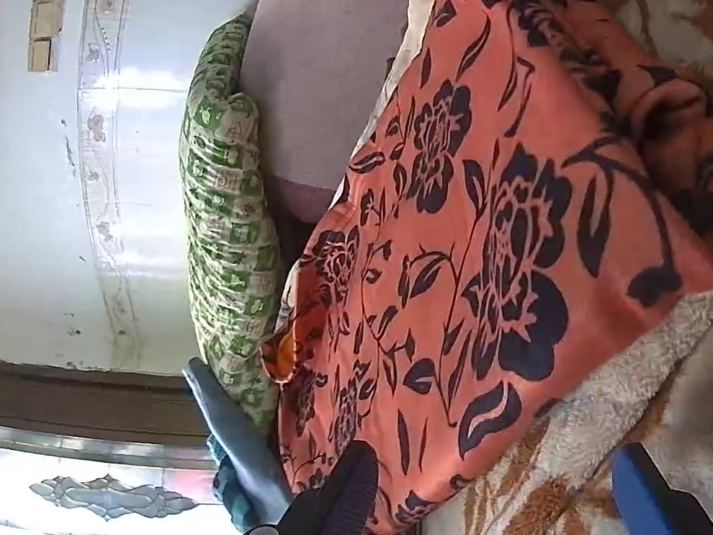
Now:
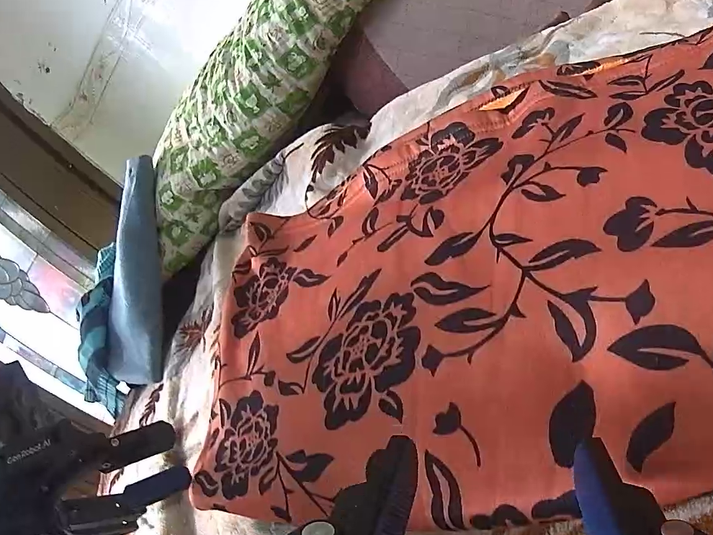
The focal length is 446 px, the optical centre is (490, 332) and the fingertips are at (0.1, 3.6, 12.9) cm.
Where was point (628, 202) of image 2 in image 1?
[403, 263]
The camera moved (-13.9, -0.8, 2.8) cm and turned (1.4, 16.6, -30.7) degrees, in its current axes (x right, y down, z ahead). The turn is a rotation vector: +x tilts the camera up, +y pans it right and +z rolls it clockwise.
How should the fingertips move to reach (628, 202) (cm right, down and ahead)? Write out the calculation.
In image 1: (403, 263)
Lens distortion: small
With the camera's turn undone = (403, 263) rotated by (-1.4, -16.6, 30.7) degrees = (315, 195)
Shift in x = 315 - 628 = -313 px
Pixels from centre = 315 - 490 = -175 px
Depth = (focal length * move right - pixels from centre * move ahead) / shift = (446 * (-13.9) - (-175) * 2.8) / (-313) = (-6199.4 - (-490)) / (-313) = -5709.4 / (-313) = 18.2 cm
Right of the camera ≈ 6.0 cm
Down from the camera ≈ -5.7 cm
From the fingertips = (right, down, depth) - fingertips = (6.0, -5.7, 18.2) - (0.1, 3.6, 12.9) = (5.9, -9.3, 5.3) cm
Would the fingertips close on that exact spot? no
